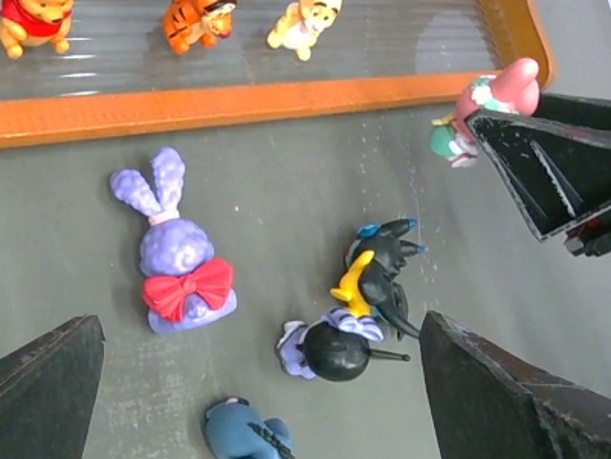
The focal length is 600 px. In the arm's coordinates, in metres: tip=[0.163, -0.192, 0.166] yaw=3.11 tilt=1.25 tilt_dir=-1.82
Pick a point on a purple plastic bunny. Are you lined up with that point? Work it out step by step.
Purple plastic bunny: pixel (188, 294)
Going straight down, the gripper lands at: (82, 383)
Error right in the image ≈ 0.038 m
Error up in the image ≈ 0.041 m
Image right, in the arm's axes = (cos(yaw), sin(yaw)) = (cos(3.11), sin(3.11)) = (-1.000, 0.032)
Image up, in the arm's axes = (-sin(yaw), cos(yaw)) = (-0.032, -1.000)
Move = error right × image right + error up × image up = 0.038 × (-1.000, 0.032) + 0.041 × (-0.032, -1.000) = (-0.039, -0.040) m
Target = tip + move = (0.163, -0.192) + (-0.039, -0.040) = (0.124, -0.232) m
Length of the move = √((-0.039)² + (-0.040)²) = 0.056 m
Lined up (within 0.02 m)? 0.056 ≥ 0.02, so no
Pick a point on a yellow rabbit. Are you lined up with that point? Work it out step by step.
Yellow rabbit: pixel (297, 31)
Going straight down, the gripper lands at: (82, 383)
Error right in the image ≈ 0.096 m
Error up in the image ≈ 0.208 m
Image right, in the arm's axes = (cos(yaw), sin(yaw)) = (cos(3.11), sin(3.11)) = (-1.000, 0.032)
Image up, in the arm's axes = (-sin(yaw), cos(yaw)) = (-0.032, -1.000)
Move = error right × image right + error up × image up = 0.096 × (-1.000, 0.032) + 0.208 × (-0.032, -1.000) = (-0.103, -0.205) m
Target = tip + move = (0.163, -0.192) + (-0.103, -0.205) = (0.060, -0.397) m
Length of the move = √((-0.103)² + (-0.205)²) = 0.229 m
Lined up (within 0.02 m)? 0.229 ≥ 0.02, so no
